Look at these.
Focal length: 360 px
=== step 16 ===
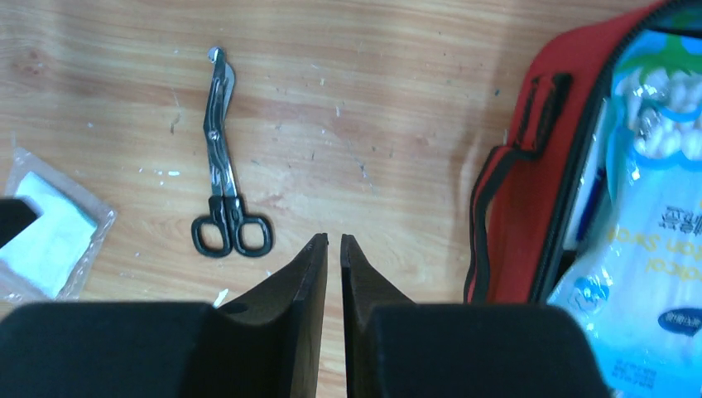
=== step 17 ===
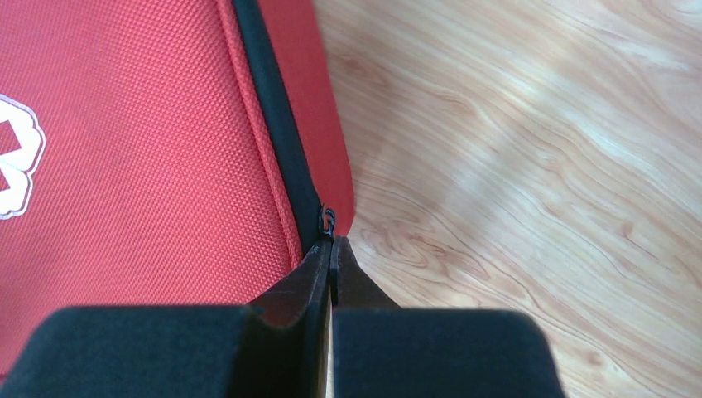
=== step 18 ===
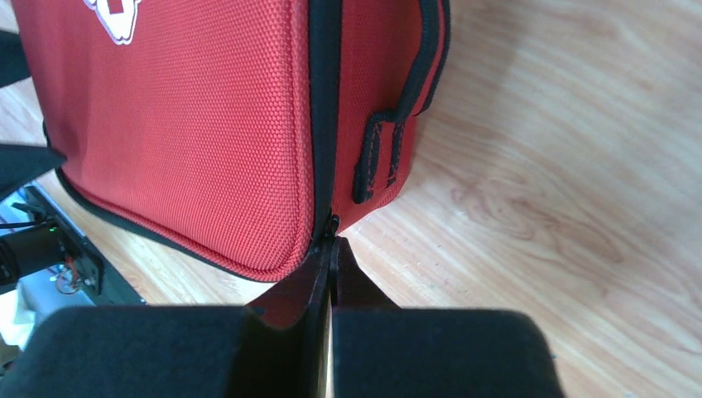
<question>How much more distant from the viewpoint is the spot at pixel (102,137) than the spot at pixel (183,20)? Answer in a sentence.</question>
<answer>From the camera, the spot at pixel (102,137) is more distant than the spot at pixel (183,20) by 0.057 m.</answer>
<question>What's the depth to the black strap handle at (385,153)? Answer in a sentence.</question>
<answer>The photo places the black strap handle at (385,153) at a depth of 0.152 m.</answer>
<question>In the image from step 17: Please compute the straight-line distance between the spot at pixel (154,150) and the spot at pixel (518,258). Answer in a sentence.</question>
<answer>The spot at pixel (154,150) and the spot at pixel (518,258) are 0.196 m apart.</answer>
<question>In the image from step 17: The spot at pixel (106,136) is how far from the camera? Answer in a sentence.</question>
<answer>Measured from the camera, the spot at pixel (106,136) is 0.133 m away.</answer>
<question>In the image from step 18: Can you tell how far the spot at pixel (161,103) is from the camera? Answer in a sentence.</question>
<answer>From the lens, the spot at pixel (161,103) is about 0.149 m away.</answer>
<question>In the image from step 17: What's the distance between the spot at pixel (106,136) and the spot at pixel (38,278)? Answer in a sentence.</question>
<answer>The direct distance between the spot at pixel (106,136) and the spot at pixel (38,278) works out to 0.085 m.</answer>
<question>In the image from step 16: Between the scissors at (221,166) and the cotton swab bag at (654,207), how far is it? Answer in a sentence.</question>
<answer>The cotton swab bag at (654,207) and the scissors at (221,166) are 0.246 m apart.</answer>
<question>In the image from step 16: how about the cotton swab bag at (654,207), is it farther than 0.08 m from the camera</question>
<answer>yes</answer>
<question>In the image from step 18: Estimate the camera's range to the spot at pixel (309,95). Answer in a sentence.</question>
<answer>The range from the camera to the spot at pixel (309,95) is 0.110 m.</answer>
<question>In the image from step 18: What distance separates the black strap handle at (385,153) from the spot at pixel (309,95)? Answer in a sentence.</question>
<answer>The distance separating the black strap handle at (385,153) and the spot at pixel (309,95) is roughly 0.052 m.</answer>
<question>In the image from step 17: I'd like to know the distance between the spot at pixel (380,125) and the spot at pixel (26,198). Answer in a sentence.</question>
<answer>The Euclidean distance from the spot at pixel (380,125) to the spot at pixel (26,198) measures 0.174 m.</answer>
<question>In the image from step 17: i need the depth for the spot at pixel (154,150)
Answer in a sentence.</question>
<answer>The estimated depth of the spot at pixel (154,150) from the camera is 0.127 m.</answer>
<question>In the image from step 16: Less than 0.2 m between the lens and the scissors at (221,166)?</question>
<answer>no</answer>
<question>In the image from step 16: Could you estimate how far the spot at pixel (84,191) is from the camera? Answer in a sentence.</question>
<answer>From the lens, the spot at pixel (84,191) is about 0.271 m away.</answer>
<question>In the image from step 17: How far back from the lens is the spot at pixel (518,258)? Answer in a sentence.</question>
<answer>The spot at pixel (518,258) sits 0.209 m from the camera.</answer>
